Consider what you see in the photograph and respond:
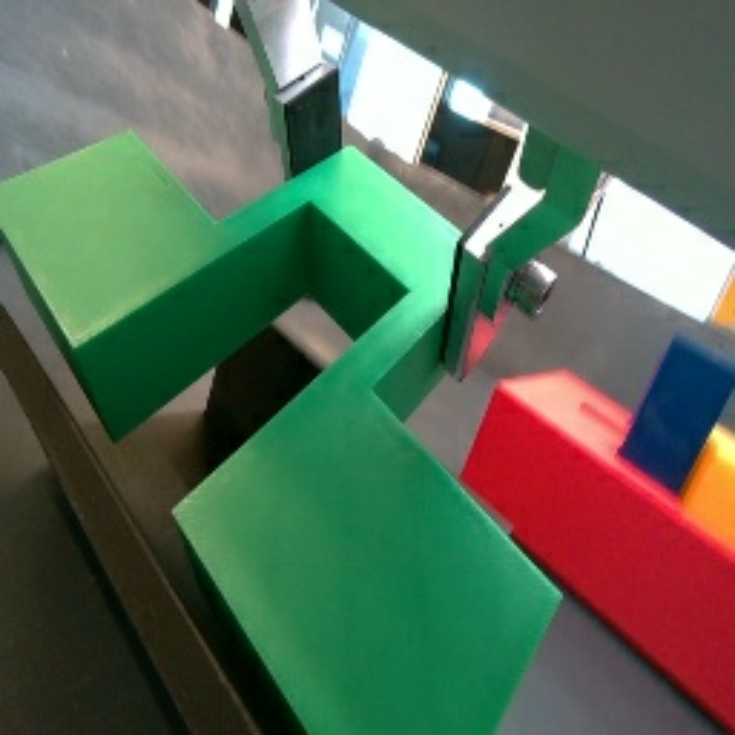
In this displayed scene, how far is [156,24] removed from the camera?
356 mm

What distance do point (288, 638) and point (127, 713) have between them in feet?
0.148

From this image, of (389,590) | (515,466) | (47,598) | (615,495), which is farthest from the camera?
(515,466)

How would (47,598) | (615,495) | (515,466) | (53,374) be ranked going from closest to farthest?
(47,598), (53,374), (615,495), (515,466)

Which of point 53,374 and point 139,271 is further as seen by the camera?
point 53,374

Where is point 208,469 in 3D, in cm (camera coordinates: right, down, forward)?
(-5.4, 2.7, 15.9)

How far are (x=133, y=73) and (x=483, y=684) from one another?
1.220 ft

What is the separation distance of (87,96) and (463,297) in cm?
29.9

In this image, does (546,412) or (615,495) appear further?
(546,412)

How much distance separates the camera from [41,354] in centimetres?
18.0

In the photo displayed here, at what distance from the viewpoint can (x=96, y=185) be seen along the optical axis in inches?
5.35

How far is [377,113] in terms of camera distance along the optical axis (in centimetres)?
299.0

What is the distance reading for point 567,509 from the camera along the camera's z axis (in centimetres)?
22.6

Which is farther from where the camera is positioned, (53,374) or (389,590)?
(53,374)

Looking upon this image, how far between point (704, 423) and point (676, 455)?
1.7cm

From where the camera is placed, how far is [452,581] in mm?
88

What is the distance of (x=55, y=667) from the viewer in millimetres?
97

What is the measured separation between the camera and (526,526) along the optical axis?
237mm

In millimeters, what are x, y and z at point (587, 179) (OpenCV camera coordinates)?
(45, -28, 88)

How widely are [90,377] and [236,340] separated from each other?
0.046m

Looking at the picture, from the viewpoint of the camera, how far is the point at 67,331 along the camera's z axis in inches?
4.22

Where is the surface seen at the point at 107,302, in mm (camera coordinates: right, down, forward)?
(-64, -12, 113)

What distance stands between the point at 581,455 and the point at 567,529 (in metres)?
0.030
